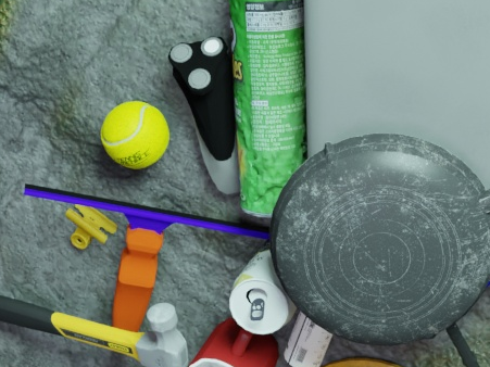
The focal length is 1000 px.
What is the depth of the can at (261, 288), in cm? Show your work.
Endpoints: (249, 260), (280, 329)
Physical span: about 7.4 cm
Span in the image = sqrt((280 - 249)^2 + (329 - 260)^2) = 76 px
Depth = focal length * physical span / span in the image = 1000 * 7.4 / 76 = 97.4 cm
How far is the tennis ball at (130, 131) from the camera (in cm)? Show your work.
Endpoints: (99, 135), (169, 135)
Physical span: about 6.9 cm
Span in the image = 169 - 99 = 70 px
Depth = focal length * physical span / span in the image = 1000 * 6.9 / 70 = 98.6 cm
